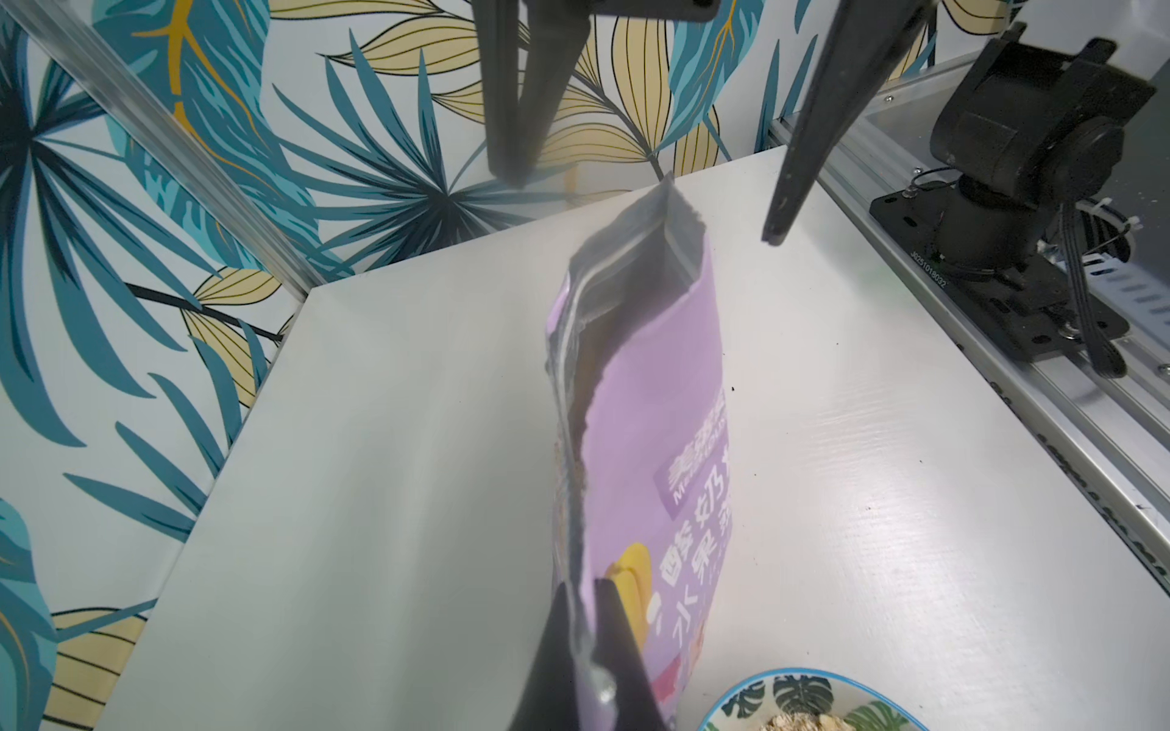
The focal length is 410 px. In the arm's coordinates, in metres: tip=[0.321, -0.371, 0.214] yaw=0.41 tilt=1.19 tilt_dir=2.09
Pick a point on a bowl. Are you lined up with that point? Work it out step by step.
Bowl: pixel (790, 689)
Going straight down, the gripper lands at: (585, 594)
Error right in the picture ≈ 0.057 m
Error up in the picture ≈ -0.007 m
Picture right, in the arm's axes = (cos(yaw), sin(yaw)) = (cos(0.41), sin(0.41)) = (0.917, 0.399)
Picture up, in the arm's axes = (-sin(yaw), cos(yaw)) = (-0.399, 0.917)
Move = error right × picture right + error up × picture up = 0.057 × (0.917, 0.399) + (-0.007) × (-0.399, 0.917) = (0.055, 0.016) m
Target = tip + move = (0.321, -0.371) + (0.055, 0.016) = (0.376, -0.355) m
Length of the move = √(0.055² + 0.016²) = 0.057 m
Lined up (within 0.02 m)? 0.057 ≥ 0.02, so no
